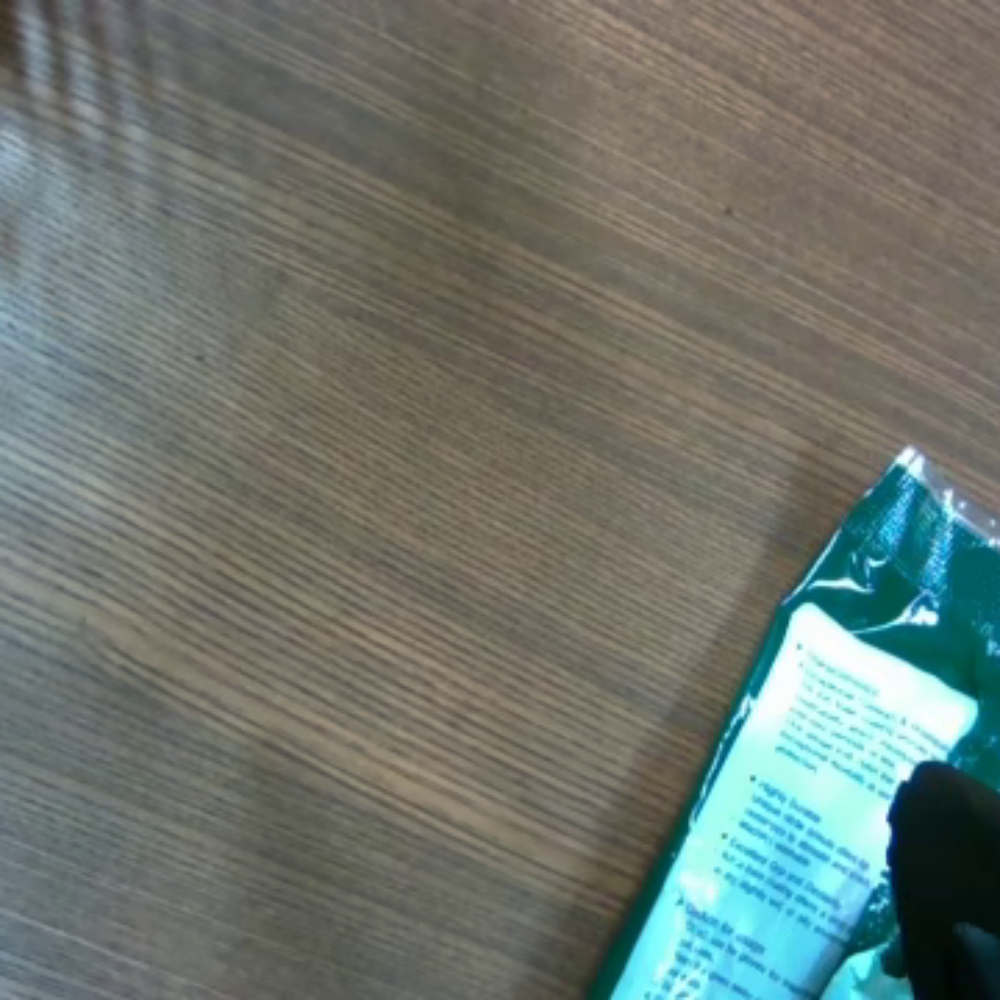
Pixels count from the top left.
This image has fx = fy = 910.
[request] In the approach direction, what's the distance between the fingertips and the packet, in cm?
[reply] About 11.8 cm along the axis.
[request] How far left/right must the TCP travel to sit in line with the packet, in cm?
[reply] 13.4 cm to the right, more or less.
